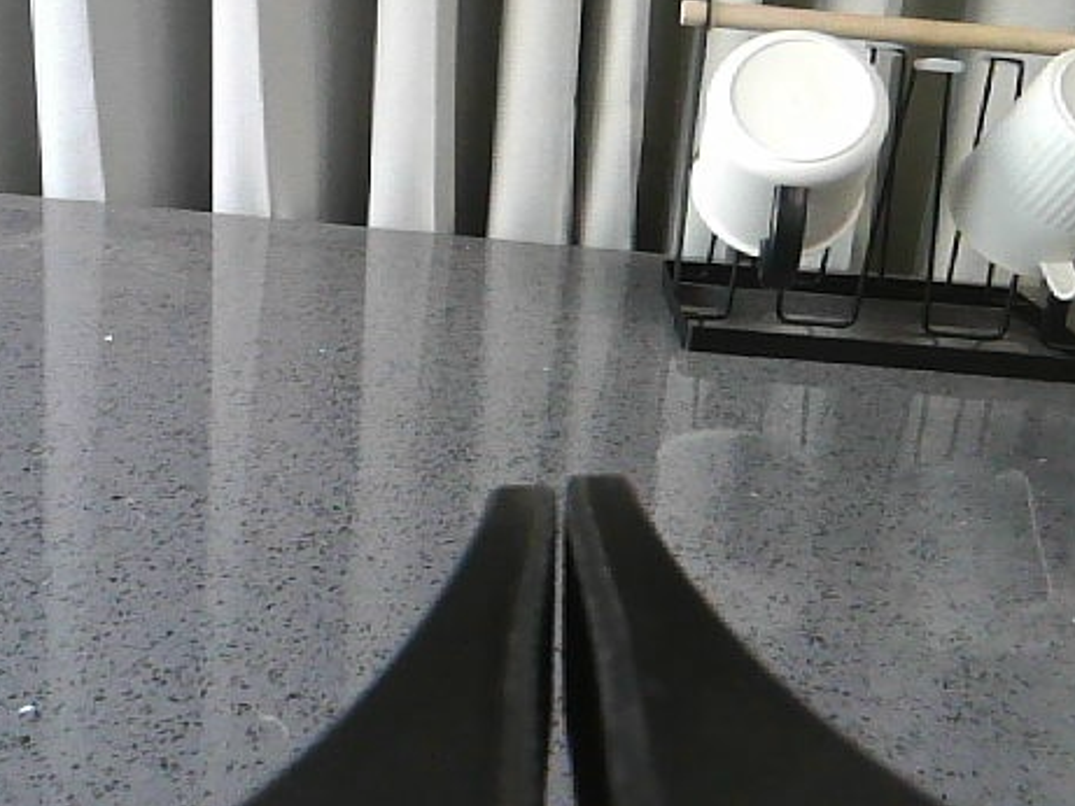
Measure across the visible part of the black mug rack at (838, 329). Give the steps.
Real size: about 18.6 cm
Opposite edges: (885, 365), (912, 19)
Size in the image = sqrt((912 - 885)^2 + (365 - 19)^2) = 347 px
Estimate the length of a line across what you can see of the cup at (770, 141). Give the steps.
Real size: about 8.5 cm
Opposite edges: (702, 128), (876, 162)
Size in the image = sqrt((876 - 702)^2 + (162 - 128)^2) = 177 px
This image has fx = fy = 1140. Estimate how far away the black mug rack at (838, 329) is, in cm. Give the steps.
Distance = focal length * real size / size in the image = 1140 * 18.6 / 347 = 61.1 cm
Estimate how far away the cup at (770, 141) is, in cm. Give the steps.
Distance = focal length * real size / size in the image = 1140 * 8.5 / 177 = 54.7 cm
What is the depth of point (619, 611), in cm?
8.6
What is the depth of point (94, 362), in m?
0.522
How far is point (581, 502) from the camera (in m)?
0.107
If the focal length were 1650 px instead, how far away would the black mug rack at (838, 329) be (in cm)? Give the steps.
Distance = focal length * real size / size in the image = 1650 * 18.6 / 347 = 88.4 cm
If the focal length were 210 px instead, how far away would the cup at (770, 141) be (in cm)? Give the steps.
Distance = focal length * real size / size in the image = 210 * 8.5 / 177 = 10.1 cm
